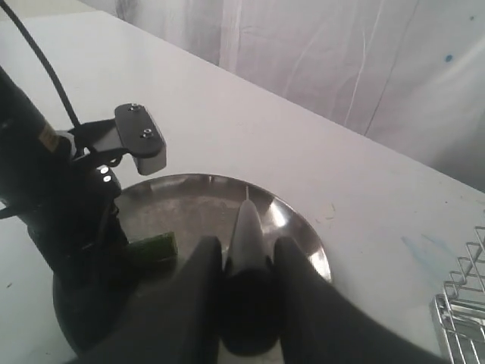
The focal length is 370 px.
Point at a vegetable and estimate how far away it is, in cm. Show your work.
Pixel: (155, 249)
Endpoints: (129, 258), (176, 246)
Apparent span = sqrt((176 - 129)**2 + (258 - 246)**2) = 49 px
Real span ~ 4.4 cm
Depth = focal length * real span / apparent span = 370 * 4.4 / 49 = 33.2 cm
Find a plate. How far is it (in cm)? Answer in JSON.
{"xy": [198, 200], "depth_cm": 44.4}
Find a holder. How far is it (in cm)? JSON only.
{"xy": [462, 319], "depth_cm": 38.5}
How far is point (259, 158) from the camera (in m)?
0.551
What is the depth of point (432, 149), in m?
0.650
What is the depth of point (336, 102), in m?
0.740
